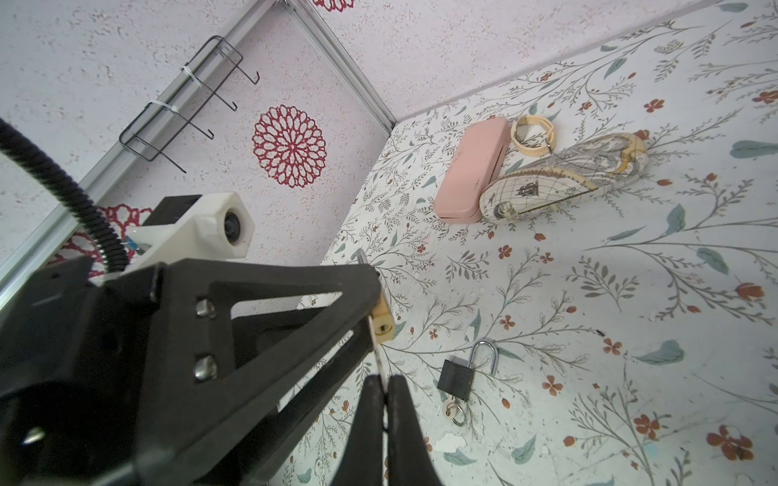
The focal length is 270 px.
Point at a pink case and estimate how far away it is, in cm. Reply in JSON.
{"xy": [476, 163], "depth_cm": 38.6}
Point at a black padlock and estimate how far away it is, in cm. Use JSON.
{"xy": [455, 382], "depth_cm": 27.1}
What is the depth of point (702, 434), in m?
0.17
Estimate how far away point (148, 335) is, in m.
0.09
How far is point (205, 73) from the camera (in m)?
0.48
